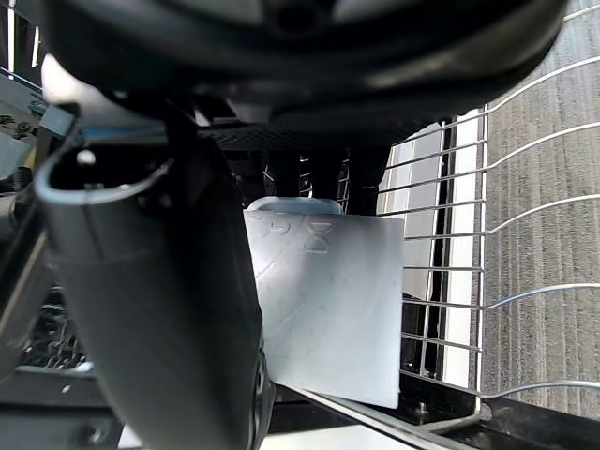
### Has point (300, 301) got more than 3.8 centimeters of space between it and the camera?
yes

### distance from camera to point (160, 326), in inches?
It's roughly 1.9 inches from the lens.

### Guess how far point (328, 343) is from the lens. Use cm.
8.8 centimeters from the camera.

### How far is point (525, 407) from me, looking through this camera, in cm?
12.0 centimeters.

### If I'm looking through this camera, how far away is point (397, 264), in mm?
Roughly 91 millimeters from the viewpoint.

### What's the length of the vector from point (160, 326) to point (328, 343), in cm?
approx 5.4 centimeters

